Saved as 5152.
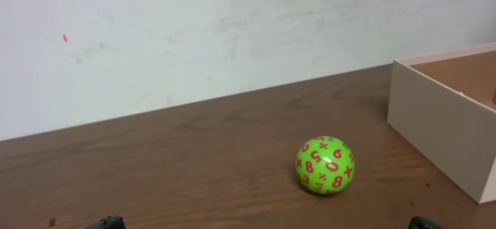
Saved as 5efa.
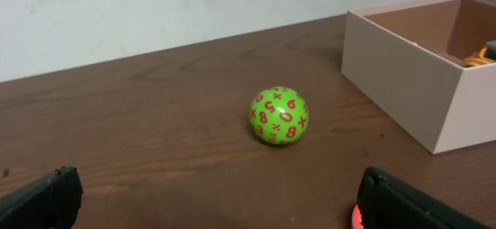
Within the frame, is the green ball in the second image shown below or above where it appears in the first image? Above.
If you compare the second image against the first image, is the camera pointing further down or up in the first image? Up.
